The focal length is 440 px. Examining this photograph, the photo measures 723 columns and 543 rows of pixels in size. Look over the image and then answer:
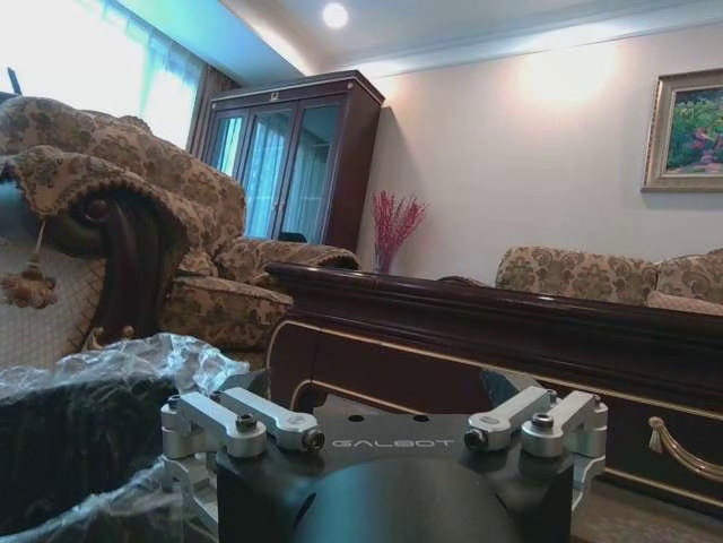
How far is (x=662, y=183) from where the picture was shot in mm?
2385

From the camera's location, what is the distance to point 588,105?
266.3 cm

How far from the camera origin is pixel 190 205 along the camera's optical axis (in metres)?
1.751

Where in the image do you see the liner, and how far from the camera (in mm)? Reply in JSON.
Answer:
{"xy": [103, 375], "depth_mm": 304}

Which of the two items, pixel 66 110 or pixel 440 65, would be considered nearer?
pixel 66 110

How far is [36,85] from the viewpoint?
9.808 ft

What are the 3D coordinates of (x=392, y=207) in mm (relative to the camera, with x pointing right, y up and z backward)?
(252, 462, -3040)

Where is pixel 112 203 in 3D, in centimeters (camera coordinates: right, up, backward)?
(-52.5, 15.6, -95.1)

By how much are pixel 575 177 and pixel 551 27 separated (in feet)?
3.417

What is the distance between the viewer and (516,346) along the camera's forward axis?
592 millimetres

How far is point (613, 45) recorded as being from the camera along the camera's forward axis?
2.641m

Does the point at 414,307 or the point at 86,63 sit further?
the point at 86,63

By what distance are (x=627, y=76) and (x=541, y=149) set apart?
0.605 metres

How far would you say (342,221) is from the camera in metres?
3.197

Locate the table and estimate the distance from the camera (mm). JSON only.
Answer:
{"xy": [452, 328], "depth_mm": 642}

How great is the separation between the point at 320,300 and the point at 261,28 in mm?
3214

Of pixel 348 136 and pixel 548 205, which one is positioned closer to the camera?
pixel 548 205

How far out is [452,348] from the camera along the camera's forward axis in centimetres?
64.1
